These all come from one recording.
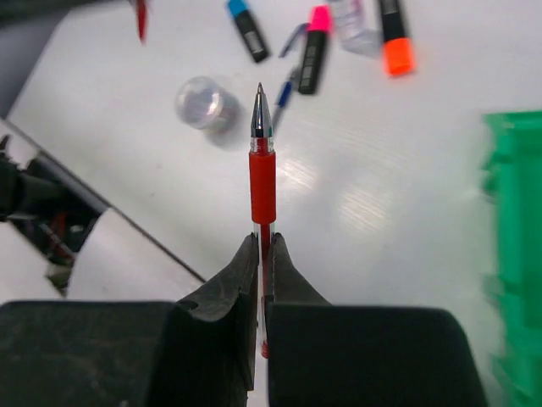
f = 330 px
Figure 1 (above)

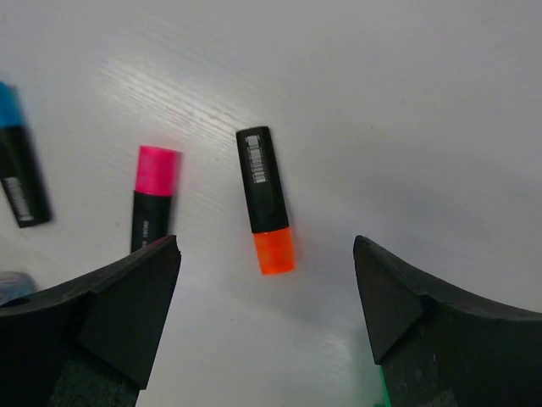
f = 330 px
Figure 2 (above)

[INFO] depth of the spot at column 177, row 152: 244 mm
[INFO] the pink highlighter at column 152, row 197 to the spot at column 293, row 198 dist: 100 mm
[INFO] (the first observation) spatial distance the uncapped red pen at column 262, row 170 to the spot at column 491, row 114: 245 mm
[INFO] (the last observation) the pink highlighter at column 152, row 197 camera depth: 233 mm
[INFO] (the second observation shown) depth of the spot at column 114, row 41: 233 mm
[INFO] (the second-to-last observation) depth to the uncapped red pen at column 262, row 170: 128 mm
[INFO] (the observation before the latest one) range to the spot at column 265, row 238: 138 mm
